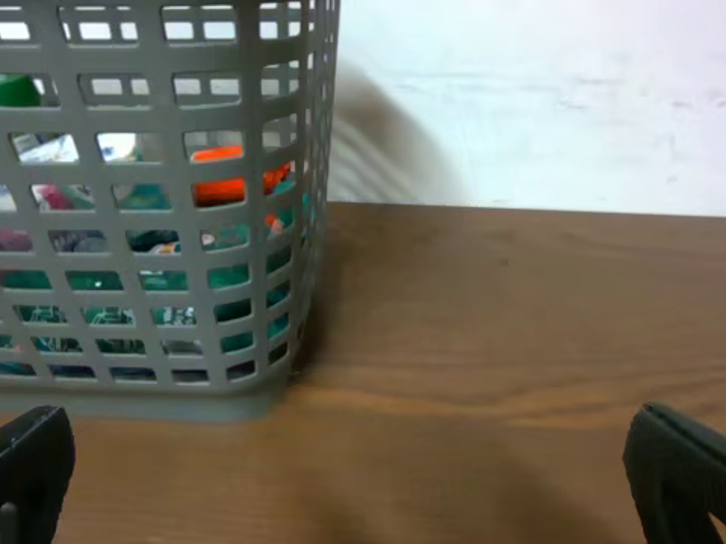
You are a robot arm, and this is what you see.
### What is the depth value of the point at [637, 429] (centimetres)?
8.6 centimetres

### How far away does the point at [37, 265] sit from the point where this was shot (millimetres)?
233 millimetres

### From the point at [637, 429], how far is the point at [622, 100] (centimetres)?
55.1 centimetres

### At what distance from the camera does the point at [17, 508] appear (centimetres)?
7.0 centimetres

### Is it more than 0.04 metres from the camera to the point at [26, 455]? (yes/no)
yes

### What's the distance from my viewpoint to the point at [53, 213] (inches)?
8.5 inches

